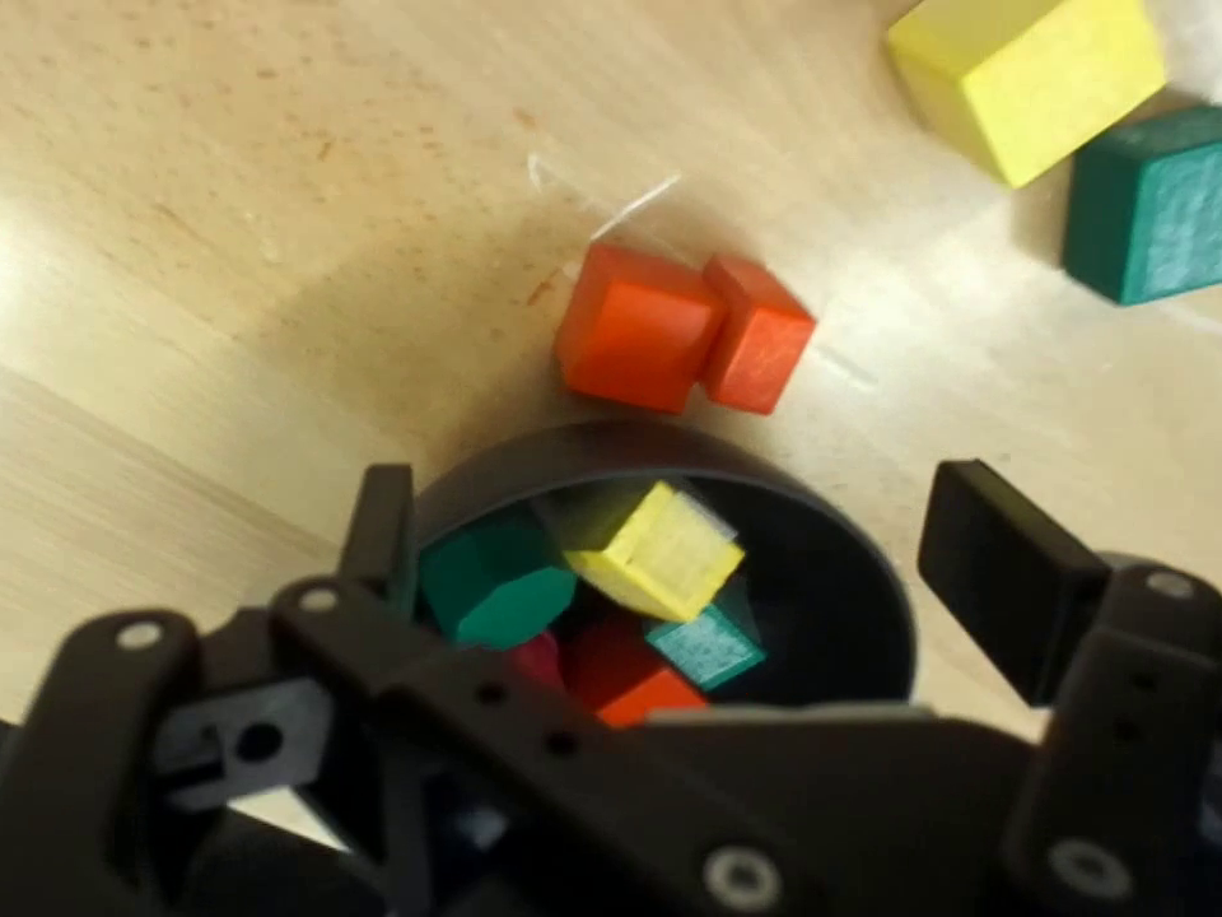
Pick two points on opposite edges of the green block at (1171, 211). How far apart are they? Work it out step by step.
Physical size ≈ 5.1 cm
Opposite edges: (1161, 298), (1185, 107)
Size in the image = √((1185 − 1161)² + (298 − 107)²) = 193 px
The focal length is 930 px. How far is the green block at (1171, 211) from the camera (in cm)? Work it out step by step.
Depth = focal length × physical size ÷ size in the image = 930 × 5.1 ÷ 193 = 24.6 cm
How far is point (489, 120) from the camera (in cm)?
23.5
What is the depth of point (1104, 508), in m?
0.324
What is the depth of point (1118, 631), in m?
0.101
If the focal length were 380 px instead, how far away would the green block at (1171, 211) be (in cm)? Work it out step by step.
Depth = focal length × physical size ÷ size in the image = 380 × 5.1 ÷ 193 = 10.0 cm
